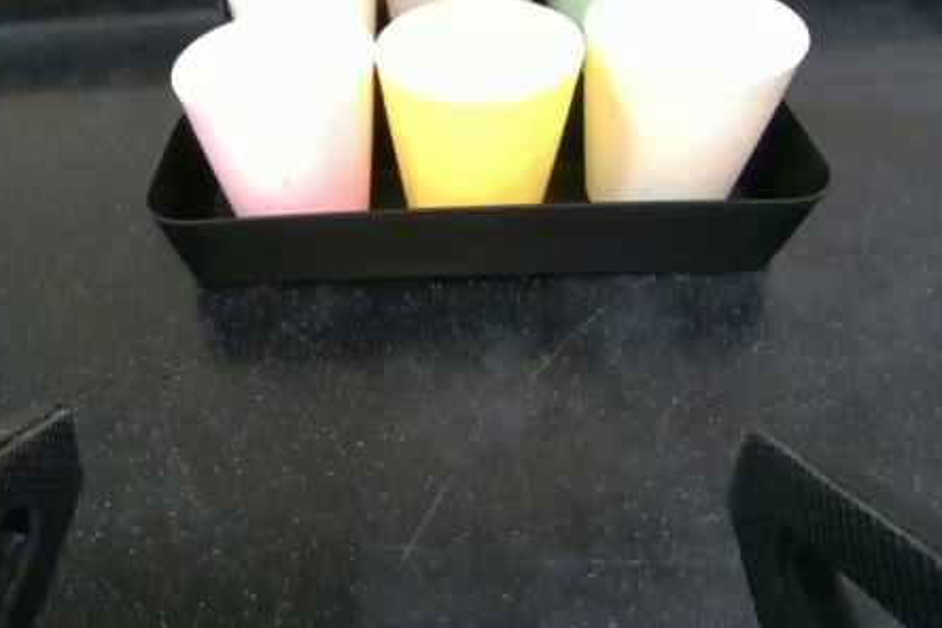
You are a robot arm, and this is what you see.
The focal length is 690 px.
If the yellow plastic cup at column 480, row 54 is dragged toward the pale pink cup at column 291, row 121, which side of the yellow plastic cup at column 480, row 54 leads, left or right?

left

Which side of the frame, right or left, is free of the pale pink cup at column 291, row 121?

right

